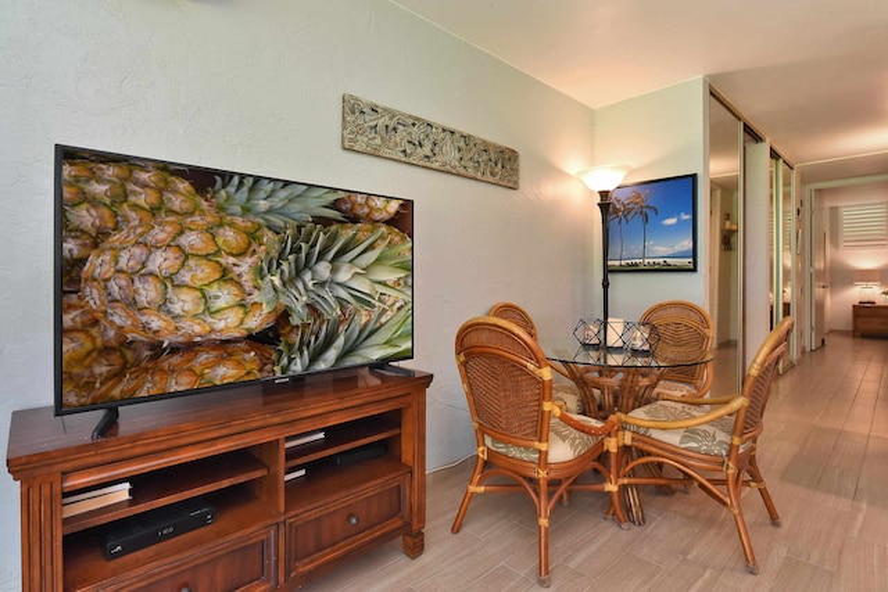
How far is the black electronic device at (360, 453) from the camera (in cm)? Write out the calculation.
Edge pixels: (335, 461), (387, 446)
Physical span ≈ 22.0 cm
Span in pixels = sqrt((387 - 335)^2 + (461 - 446)^2) = 54 px
Focal length ≈ 450 px
Distance from the camera = focal length * physical span / span in pixels = 450 * 22.0 / 54 = 183.3 cm
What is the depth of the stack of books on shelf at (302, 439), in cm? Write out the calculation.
Edge pixels: (284, 444), (325, 433)
Physical span ≈ 14.7 cm
Span in pixels = sqrt((325 - 284)^2 + (444 - 433)^2) = 42 px
Distance from the camera = focal length * physical span / span in pixels = 450 * 14.7 / 42 = 157.5 cm
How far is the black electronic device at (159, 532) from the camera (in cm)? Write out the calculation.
Edge pixels: (101, 546), (214, 507)
Physical span ≈ 33.4 cm
Span in pixels = sqrt((214 - 101)^2 + (546 - 507)^2) = 120 px
Distance from the camera = focal length * physical span / span in pixels = 450 * 33.4 / 120 = 125.2 cm
